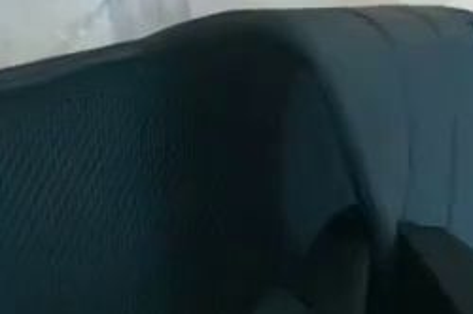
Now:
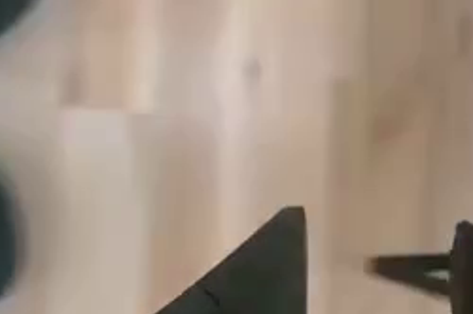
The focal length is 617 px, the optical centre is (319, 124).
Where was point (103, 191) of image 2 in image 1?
out of view
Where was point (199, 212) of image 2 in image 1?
out of view
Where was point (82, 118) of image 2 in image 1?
out of view
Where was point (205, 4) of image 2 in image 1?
out of view
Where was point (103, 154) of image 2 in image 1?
out of view
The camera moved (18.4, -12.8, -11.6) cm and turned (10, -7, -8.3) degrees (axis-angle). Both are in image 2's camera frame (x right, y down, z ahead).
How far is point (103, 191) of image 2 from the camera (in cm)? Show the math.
Same point in image 1: out of view, so can't triangulate
Depth ≈ 31.8 cm
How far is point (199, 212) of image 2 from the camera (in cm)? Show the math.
Same point in image 1: out of view, so can't triangulate
Depth ≈ 34.0 cm
